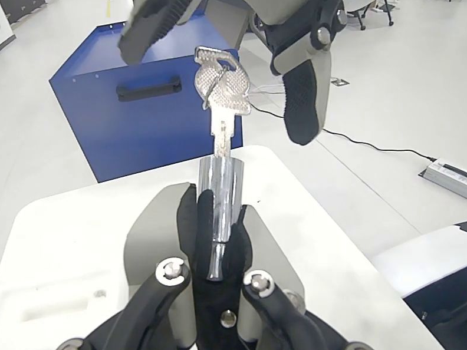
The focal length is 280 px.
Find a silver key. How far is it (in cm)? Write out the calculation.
Pixel: (221, 79)
Edge pixels: (203, 101), (248, 100)
Size in the image = sqrt((248 - 203)**2 + (101 - 100)**2) = 45 px
True size ~ 2.1 cm
Distance = focal length * true size / size in the image = 280 * 2.1 / 45 = 13.1 cm
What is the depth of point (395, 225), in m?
1.268
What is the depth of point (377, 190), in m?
1.448
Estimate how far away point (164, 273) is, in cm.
8.6
